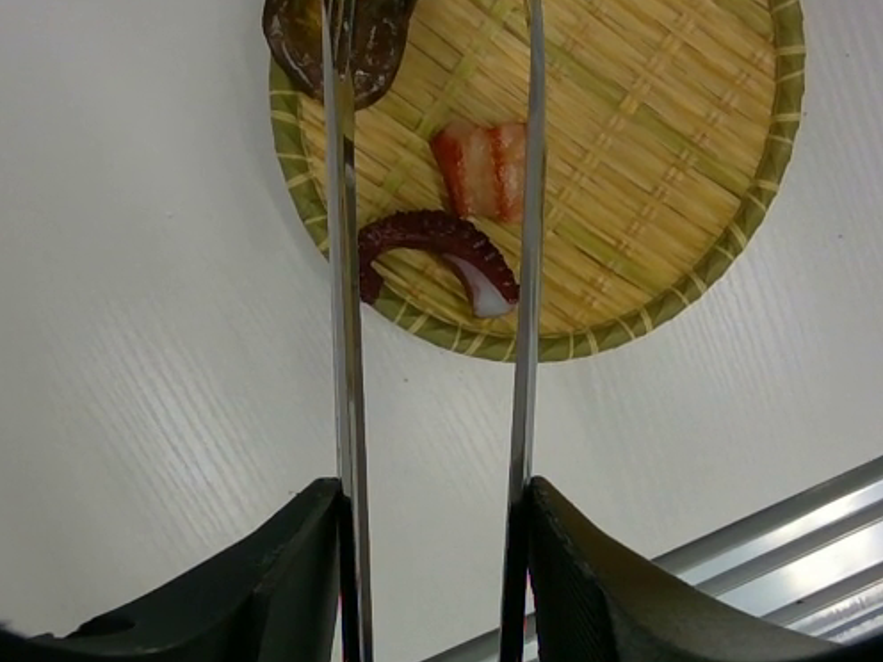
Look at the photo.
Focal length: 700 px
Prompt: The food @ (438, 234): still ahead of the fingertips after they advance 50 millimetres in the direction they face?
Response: yes

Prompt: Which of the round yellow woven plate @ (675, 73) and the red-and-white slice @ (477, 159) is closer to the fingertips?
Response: the red-and-white slice

